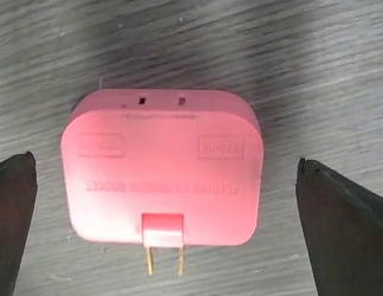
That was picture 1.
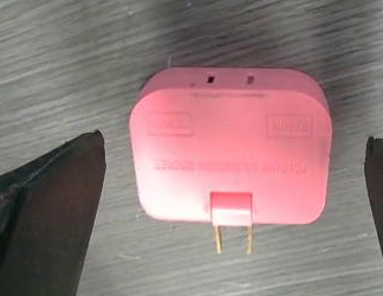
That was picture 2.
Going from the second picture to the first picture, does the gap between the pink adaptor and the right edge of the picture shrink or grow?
grow

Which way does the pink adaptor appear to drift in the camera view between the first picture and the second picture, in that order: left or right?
right

